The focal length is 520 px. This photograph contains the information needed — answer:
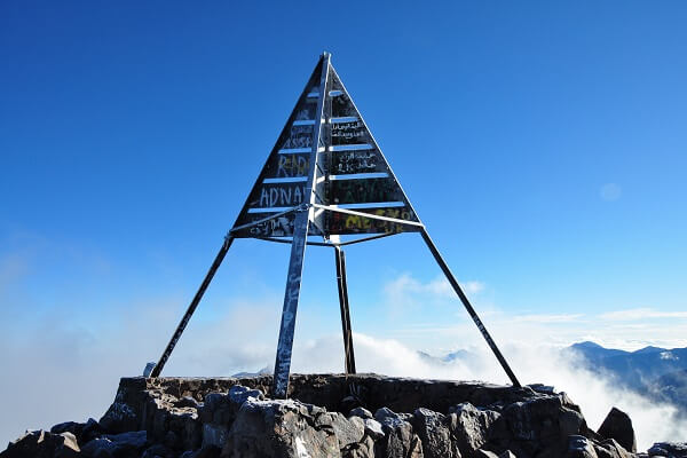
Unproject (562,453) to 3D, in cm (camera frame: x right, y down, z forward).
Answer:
(273, 280, 642)

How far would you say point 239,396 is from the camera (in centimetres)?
542

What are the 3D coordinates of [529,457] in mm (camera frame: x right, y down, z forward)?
(2327, 2857, 6453)

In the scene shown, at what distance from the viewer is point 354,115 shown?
1030 centimetres

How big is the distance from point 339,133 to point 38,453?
7.16 m

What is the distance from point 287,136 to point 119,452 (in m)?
6.22

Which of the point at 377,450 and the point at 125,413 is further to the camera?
the point at 125,413

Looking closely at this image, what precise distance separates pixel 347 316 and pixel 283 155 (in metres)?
3.75

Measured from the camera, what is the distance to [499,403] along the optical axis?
24.2 ft

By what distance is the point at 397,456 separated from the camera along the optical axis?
204 inches

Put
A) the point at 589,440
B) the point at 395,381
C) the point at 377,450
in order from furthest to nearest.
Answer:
the point at 395,381 → the point at 589,440 → the point at 377,450

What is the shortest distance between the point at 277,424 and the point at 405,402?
5.45m

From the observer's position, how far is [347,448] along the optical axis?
15.7 feet

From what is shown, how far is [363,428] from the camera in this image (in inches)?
200

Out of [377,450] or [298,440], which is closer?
[298,440]

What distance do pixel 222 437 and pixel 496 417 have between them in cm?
341

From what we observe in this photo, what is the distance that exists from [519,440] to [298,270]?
3.70 metres

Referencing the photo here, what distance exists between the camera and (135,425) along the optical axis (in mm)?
7773

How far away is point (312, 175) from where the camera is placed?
866cm

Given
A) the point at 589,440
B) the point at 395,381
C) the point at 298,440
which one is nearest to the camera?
the point at 298,440

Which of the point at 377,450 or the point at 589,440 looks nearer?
the point at 377,450

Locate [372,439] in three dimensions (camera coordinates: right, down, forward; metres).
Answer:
(0.29, 2.07, 5.08)

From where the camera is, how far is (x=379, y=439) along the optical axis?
5.15m
